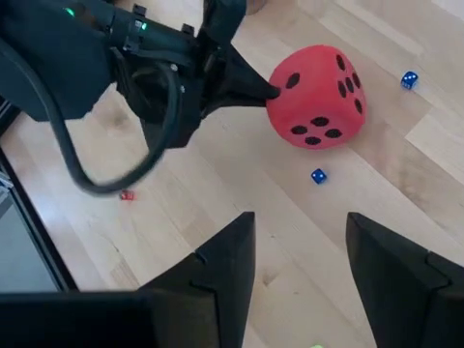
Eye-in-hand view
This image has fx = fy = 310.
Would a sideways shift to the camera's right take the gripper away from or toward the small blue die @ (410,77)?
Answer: toward
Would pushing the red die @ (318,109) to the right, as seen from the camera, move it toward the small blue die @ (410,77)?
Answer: yes
